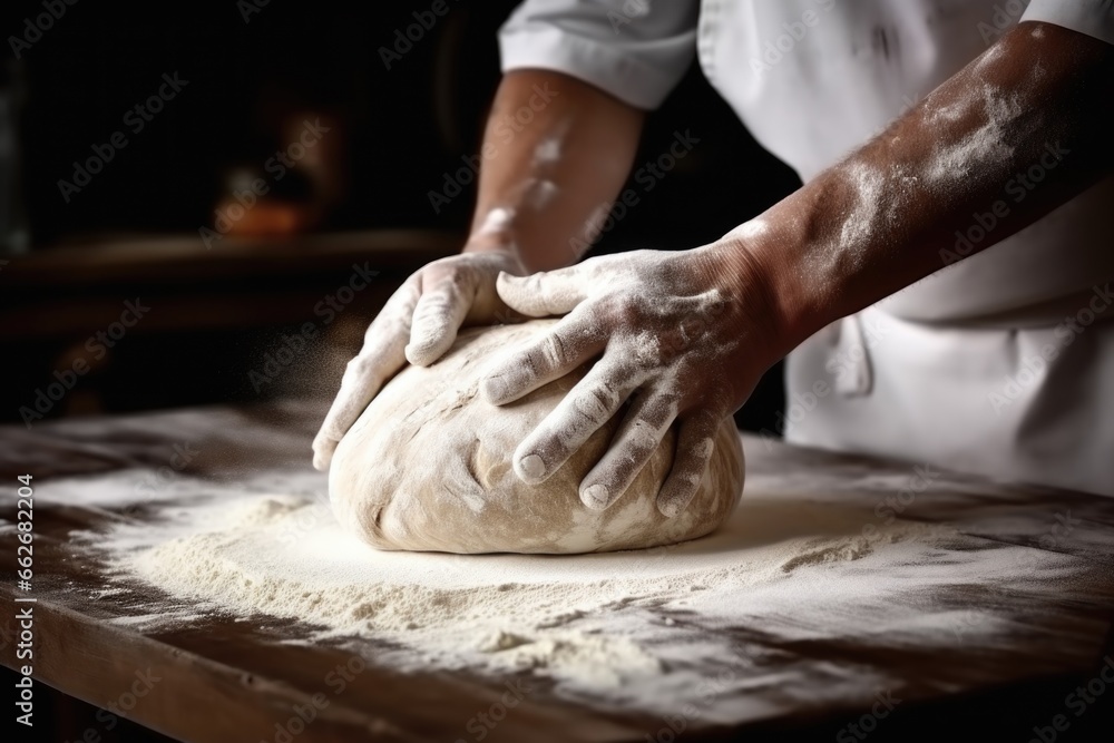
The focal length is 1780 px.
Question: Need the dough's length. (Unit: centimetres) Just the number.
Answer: 26.0

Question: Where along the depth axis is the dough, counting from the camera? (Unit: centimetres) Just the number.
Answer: 113.1

